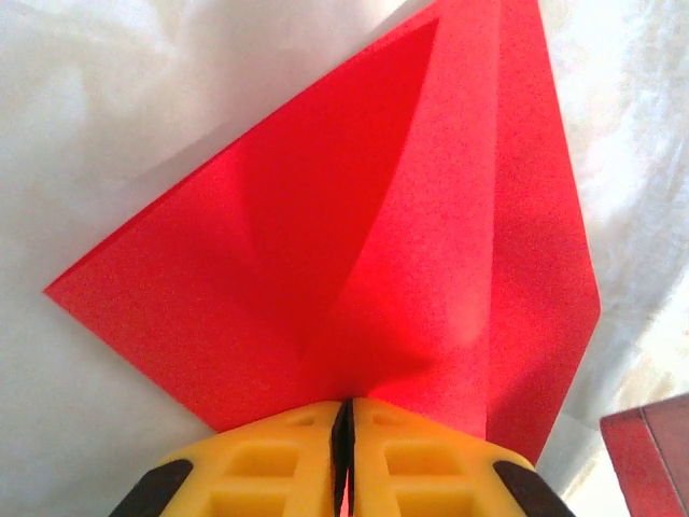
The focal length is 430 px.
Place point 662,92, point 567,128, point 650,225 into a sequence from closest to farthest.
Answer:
1. point 567,128
2. point 662,92
3. point 650,225

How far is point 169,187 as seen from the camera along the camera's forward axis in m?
0.061

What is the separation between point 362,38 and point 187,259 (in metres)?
0.047

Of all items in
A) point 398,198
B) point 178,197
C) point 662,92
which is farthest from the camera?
point 662,92

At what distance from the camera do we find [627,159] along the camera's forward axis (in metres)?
0.129

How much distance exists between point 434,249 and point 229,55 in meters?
0.054

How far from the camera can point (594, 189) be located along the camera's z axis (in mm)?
124

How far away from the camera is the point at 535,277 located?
0.382ft

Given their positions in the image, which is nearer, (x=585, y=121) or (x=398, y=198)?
(x=398, y=198)

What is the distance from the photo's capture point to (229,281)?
2.69 inches

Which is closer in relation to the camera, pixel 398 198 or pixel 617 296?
pixel 398 198

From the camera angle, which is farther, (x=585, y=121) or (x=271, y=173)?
(x=585, y=121)

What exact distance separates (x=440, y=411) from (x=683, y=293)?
15.6 centimetres

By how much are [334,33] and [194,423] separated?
70 millimetres

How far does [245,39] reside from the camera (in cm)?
6.1

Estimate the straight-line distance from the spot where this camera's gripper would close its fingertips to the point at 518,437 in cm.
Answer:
7.6

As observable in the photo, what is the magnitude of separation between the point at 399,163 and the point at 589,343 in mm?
115

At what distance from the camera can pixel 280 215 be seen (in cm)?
7.0

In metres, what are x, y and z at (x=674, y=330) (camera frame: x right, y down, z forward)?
(0.156, 0.031, 0.194)

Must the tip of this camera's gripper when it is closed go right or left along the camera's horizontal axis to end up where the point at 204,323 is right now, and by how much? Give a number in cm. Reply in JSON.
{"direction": "left", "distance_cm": 2.2}

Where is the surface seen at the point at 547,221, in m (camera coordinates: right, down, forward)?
(0.056, -0.011, 0.113)

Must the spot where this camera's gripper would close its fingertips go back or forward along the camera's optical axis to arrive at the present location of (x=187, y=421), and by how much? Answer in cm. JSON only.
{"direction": "back", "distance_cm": 2.1}

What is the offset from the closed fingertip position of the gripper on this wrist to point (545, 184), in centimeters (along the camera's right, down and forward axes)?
(5.2, -5.4, 1.4)

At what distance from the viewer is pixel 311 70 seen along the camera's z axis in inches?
2.67

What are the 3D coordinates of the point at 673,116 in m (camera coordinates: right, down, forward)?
(0.111, -0.048, 0.138)

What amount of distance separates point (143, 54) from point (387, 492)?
2.61 inches

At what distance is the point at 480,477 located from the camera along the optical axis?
5.9 cm
